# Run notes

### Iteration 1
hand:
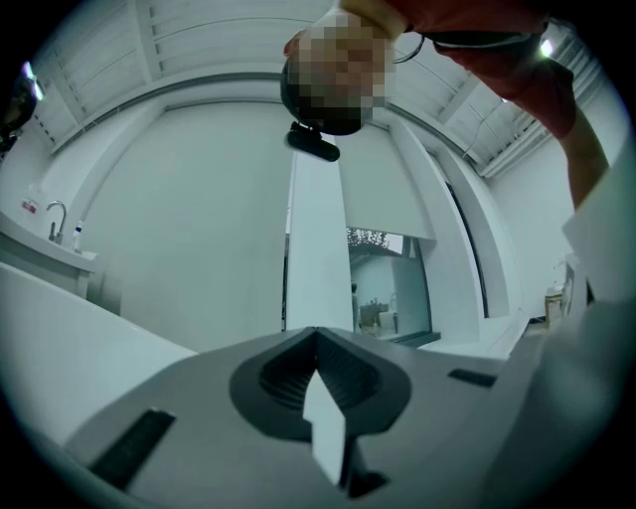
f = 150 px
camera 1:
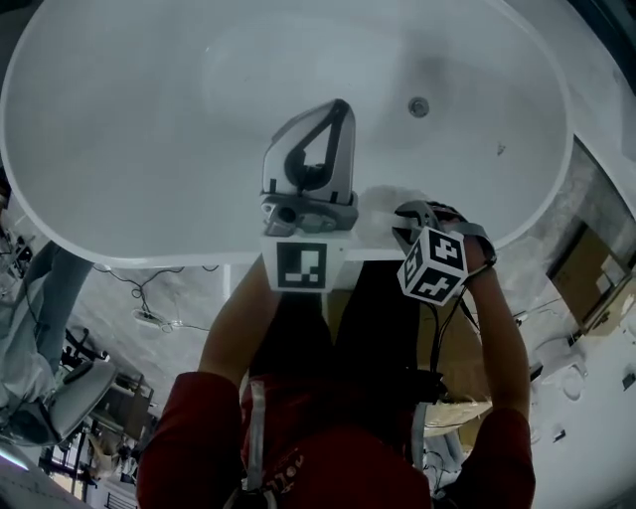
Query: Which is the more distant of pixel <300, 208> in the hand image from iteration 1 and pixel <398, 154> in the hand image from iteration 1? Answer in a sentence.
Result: For pixel <300, 208> in the hand image from iteration 1 versus pixel <398, 154> in the hand image from iteration 1, the deeper object is pixel <398, 154> in the hand image from iteration 1.
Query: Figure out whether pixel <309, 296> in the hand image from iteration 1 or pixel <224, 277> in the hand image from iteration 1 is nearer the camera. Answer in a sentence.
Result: Of the two, pixel <224, 277> in the hand image from iteration 1 and pixel <309, 296> in the hand image from iteration 1, the one nearest the camera is pixel <309, 296> in the hand image from iteration 1.

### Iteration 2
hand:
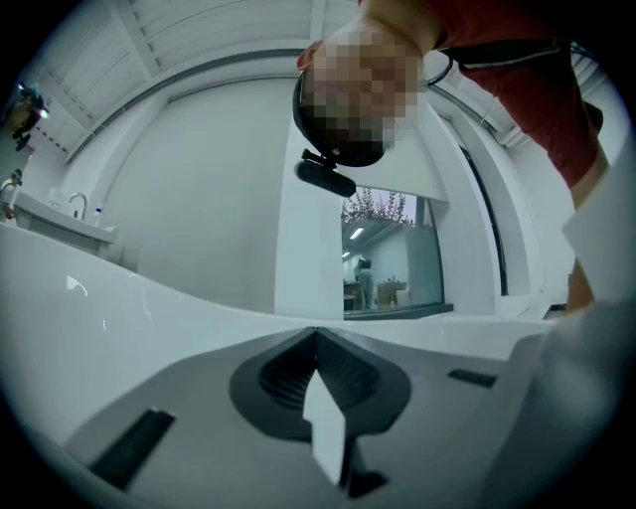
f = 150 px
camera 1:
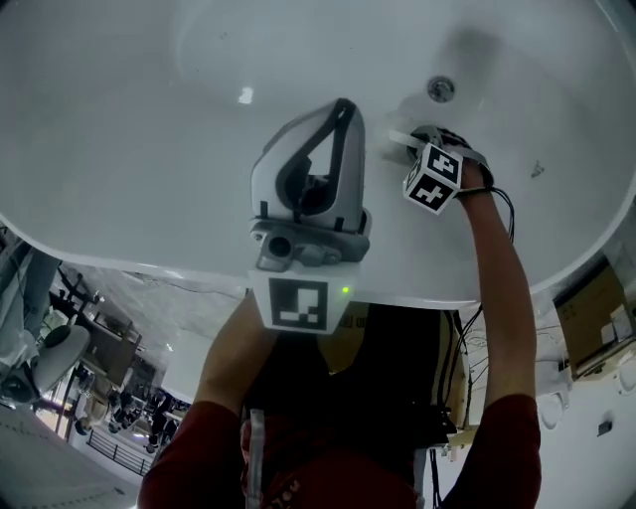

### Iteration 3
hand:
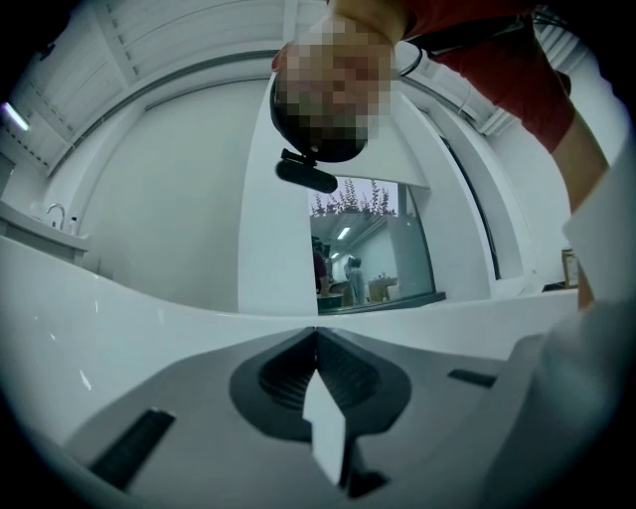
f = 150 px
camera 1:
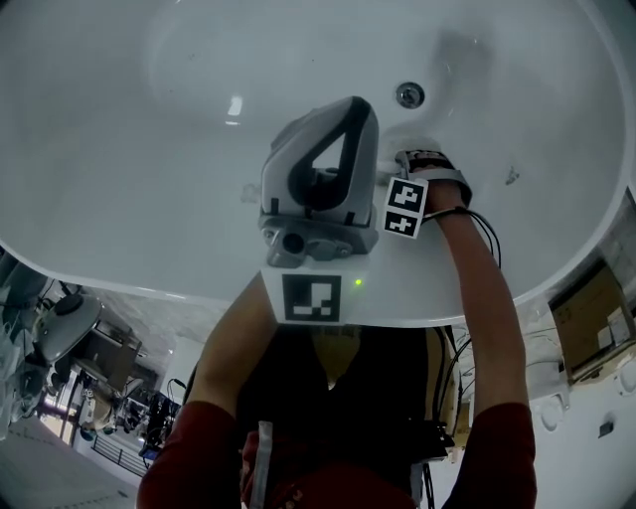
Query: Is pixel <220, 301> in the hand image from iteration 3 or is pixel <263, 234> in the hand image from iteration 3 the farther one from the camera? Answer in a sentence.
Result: For pixel <220, 301> in the hand image from iteration 3 versus pixel <263, 234> in the hand image from iteration 3, the deeper object is pixel <220, 301> in the hand image from iteration 3.
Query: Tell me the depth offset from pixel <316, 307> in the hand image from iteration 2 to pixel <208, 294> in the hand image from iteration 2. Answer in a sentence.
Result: Compared with pixel <316, 307> in the hand image from iteration 2, pixel <208, 294> in the hand image from iteration 2 is farther from the lens by 12 cm.
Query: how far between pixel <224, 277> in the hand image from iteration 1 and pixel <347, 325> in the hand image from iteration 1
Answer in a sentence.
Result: Measured in 3D, the distance from pixel <224, 277> in the hand image from iteration 1 to pixel <347, 325> in the hand image from iteration 1 is 50 cm.
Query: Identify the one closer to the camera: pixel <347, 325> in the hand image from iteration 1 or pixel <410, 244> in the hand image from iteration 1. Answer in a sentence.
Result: Comparing pixel <347, 325> in the hand image from iteration 1 and pixel <410, 244> in the hand image from iteration 1, the smaller distance from the camera belongs to pixel <347, 325> in the hand image from iteration 1.
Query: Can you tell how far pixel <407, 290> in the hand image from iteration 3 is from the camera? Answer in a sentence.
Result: Pixel <407, 290> in the hand image from iteration 3 sits 86 cm from the camera.
